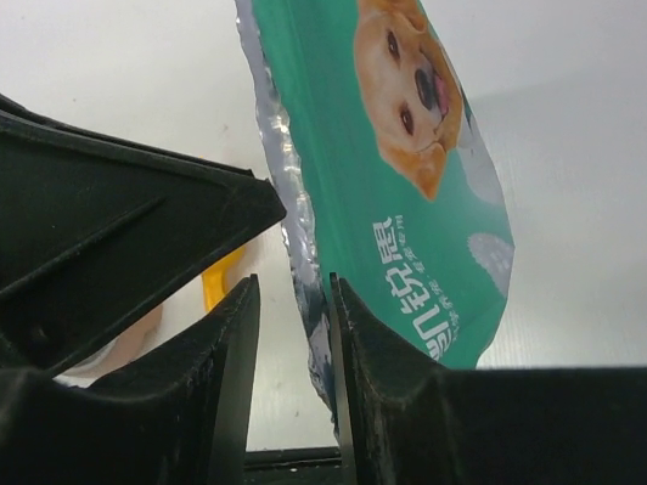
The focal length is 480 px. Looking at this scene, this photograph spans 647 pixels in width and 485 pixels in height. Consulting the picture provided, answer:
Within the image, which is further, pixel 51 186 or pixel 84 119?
pixel 84 119

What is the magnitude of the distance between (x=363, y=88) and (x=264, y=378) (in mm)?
391

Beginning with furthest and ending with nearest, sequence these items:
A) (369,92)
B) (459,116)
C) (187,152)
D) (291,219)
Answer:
(187,152)
(459,116)
(369,92)
(291,219)

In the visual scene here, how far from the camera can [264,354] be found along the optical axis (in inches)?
20.64

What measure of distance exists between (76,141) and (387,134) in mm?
139

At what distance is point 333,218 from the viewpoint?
6.70 inches

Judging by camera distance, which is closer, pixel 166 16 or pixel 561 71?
pixel 561 71

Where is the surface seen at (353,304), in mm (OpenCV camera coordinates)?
(7, 15, 120)

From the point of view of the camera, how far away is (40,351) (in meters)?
0.120

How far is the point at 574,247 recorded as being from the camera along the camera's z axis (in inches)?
18.65

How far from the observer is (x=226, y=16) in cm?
53.4

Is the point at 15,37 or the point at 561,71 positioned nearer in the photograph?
the point at 561,71

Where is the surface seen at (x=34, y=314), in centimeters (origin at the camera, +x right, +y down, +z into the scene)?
(-7.5, 1.9, 12.2)

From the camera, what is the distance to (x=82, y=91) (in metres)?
0.563

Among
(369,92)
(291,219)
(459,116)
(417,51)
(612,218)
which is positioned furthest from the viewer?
(612,218)

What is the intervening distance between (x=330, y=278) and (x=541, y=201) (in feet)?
1.306

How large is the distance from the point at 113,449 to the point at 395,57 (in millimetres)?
223

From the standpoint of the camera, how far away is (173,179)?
0.132m

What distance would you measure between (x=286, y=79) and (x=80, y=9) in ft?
1.793

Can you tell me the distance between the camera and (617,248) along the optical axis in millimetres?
467

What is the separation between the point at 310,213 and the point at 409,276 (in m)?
0.071

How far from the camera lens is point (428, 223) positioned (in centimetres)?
24.0

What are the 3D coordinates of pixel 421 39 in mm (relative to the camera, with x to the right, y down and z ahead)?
(54, -112, 260)
